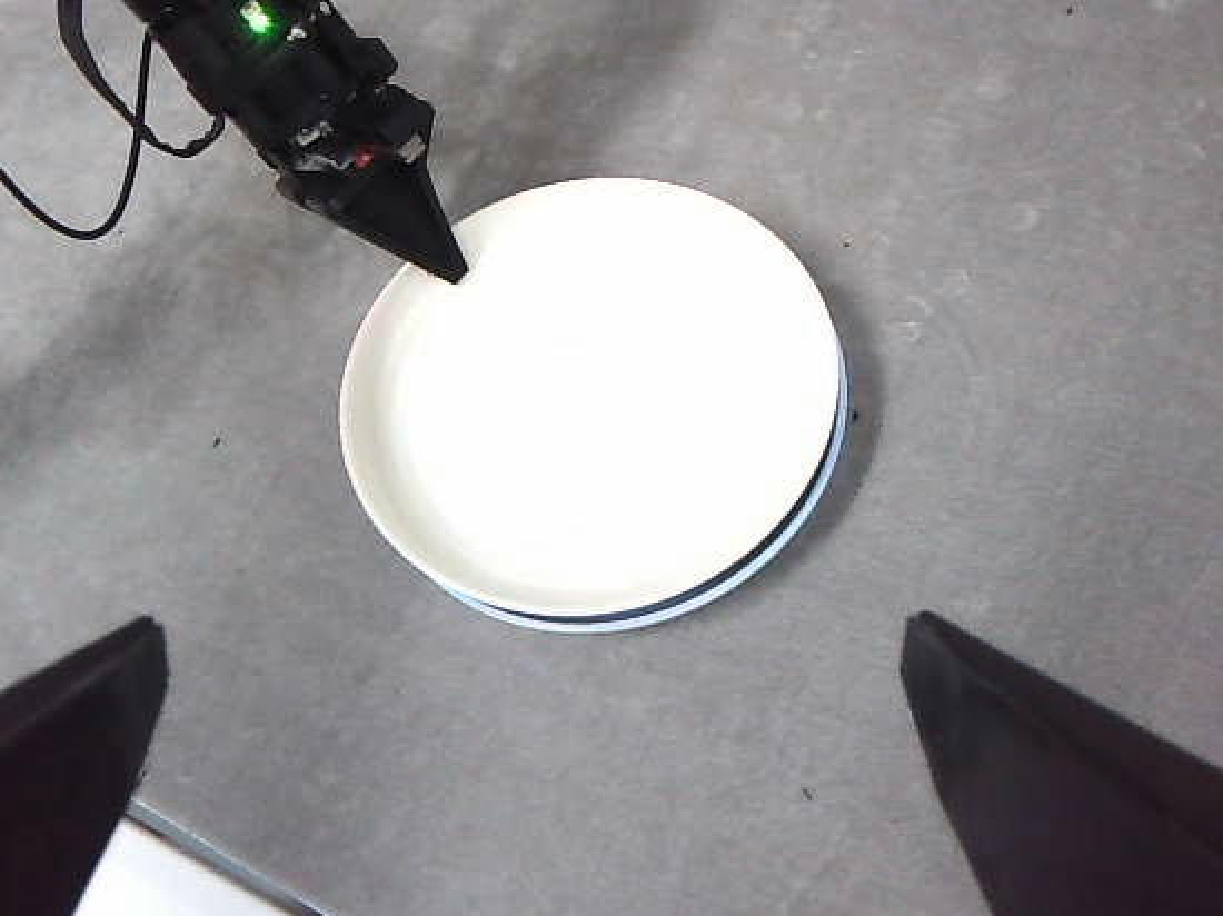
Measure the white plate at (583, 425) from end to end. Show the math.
Real size ≈ 20.3 cm
Endpoints: (399, 550), (785, 246)
Size in the image = sqrt((785 - 399)^2 + (550 - 246)^2) = 491 px
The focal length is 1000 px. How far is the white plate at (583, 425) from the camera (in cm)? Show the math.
Distance = focal length * real size / size in the image = 1000 * 20.3 / 491 = 41.3 cm
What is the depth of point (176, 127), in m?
0.62
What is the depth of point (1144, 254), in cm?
40.6
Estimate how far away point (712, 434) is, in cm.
41.5
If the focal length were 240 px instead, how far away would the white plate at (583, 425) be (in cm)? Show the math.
Distance = focal length * real size / size in the image = 240 * 20.3 / 491 = 9.9 cm
